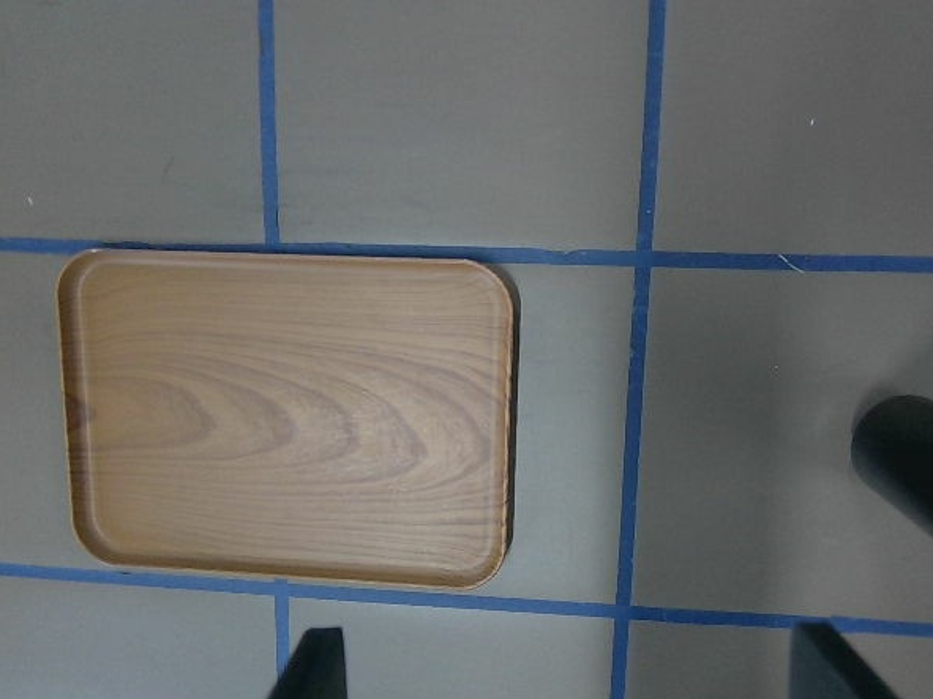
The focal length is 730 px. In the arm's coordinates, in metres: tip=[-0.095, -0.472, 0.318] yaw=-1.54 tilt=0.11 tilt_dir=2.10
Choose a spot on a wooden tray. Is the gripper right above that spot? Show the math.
Wooden tray: at (283, 414)
Going straight down, the gripper lands at: (572, 391)
Gap right in the picture: about -0.196 m
Gap up in the picture: about -0.017 m
Picture right, in the arm's axes = (cos(yaw), sin(yaw)) = (cos(-1.54), sin(-1.54)) = (0.031, -1.000)
Picture up, in the arm's axes = (-sin(yaw), cos(yaw)) = (1.000, 0.031)
Move = gap right * picture right + gap up * picture up = -0.196 * (0.031, -1.000) + (-0.017) * (1.000, 0.031) = (-0.023, 0.195) m
Target = tip + move = (-0.095, -0.472) + (-0.023, 0.195) = (-0.118, -0.277) m
Length of the move = sqrt((-0.023)^2 + 0.195^2) = 0.196 m
Lined up (within 0.02 m)? 0.196 >= 0.02, so no
